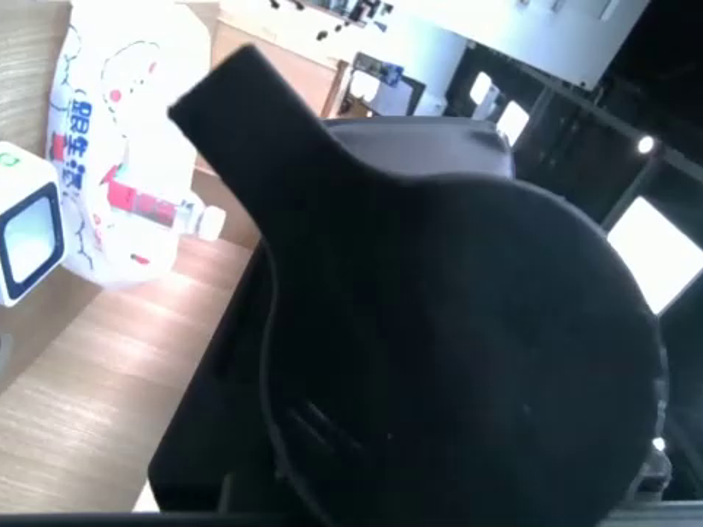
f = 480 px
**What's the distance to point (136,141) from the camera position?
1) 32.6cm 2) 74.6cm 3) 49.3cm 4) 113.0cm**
3

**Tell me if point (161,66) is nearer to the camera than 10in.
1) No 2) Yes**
1

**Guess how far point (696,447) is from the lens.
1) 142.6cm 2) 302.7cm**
2

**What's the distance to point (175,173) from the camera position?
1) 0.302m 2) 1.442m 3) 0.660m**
3

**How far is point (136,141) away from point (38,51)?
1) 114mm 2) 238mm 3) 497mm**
1

